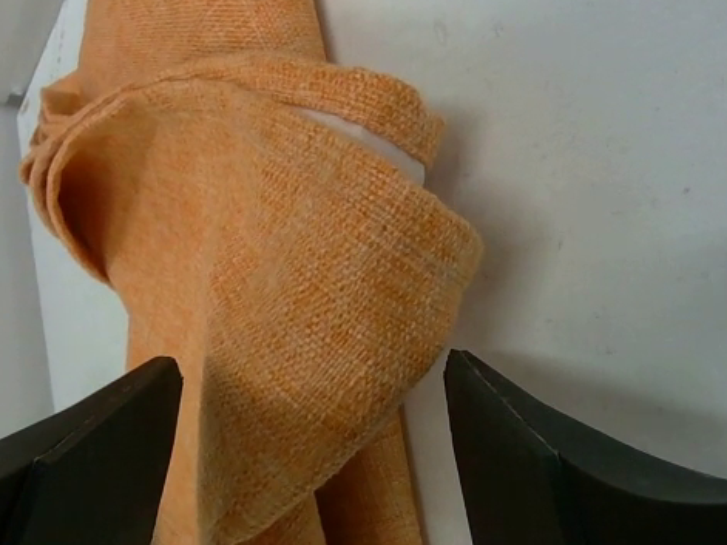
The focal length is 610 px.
Prompt: Camera distance of point [463, 436]? Report lengths in millimeters. No need to be exact.
Response: 130 millimeters

Prompt: How far off is point [463, 436] from point [541, 513]? Report lengths in millimeters. No need to be exact.
Response: 49 millimeters

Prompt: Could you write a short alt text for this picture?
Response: A crumpled orange cloth lies on a pale surface in front of two dark gripper fingers.

Prompt: What is the direct line distance between point [165, 291] and the cloth located at [284, 297]? Report lengths in millimeters. No need to be exact.
Response: 132 millimeters

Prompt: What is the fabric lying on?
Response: A whitish, flat surface

Prompt: Figure out whether the cloth located at [284, 297] or point [209, 13] is nearer the camera.
Response: The cloth located at [284, 297]

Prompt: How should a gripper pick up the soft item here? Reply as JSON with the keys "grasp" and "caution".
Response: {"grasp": "pinch a raised fold between the two fingers and lift slowly", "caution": "it is floppy and may drag or unfold as it is lifted"}

